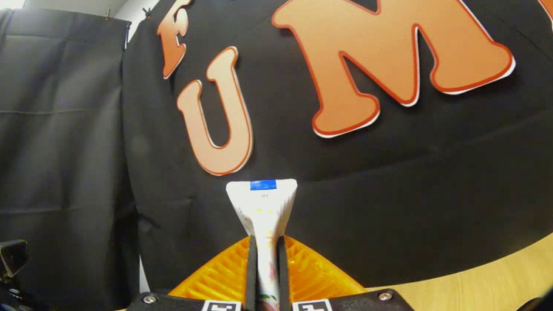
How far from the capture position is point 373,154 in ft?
1.093

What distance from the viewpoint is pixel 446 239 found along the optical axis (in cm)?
27.7

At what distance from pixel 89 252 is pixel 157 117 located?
0.560 meters

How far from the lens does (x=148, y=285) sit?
0.641 metres

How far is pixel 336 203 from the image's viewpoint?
380 millimetres

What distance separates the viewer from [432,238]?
290 millimetres

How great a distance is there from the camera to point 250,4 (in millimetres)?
428

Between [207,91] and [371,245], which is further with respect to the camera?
[207,91]

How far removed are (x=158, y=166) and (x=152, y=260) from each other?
367mm

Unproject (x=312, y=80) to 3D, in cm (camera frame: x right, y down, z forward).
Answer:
(6.1, -14.1, 37.4)

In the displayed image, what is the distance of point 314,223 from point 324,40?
35.7 centimetres

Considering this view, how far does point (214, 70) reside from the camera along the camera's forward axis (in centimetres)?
51.1

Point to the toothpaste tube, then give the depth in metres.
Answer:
[263,209], 0.146 metres

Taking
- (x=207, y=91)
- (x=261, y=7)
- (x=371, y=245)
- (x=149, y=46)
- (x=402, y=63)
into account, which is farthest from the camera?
(x=149, y=46)

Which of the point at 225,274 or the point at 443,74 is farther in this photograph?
the point at 443,74

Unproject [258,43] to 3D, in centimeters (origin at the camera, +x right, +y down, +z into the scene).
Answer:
(-3.5, -25.6, 42.8)

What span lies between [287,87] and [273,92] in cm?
3.2

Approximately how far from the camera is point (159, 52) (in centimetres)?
71.0
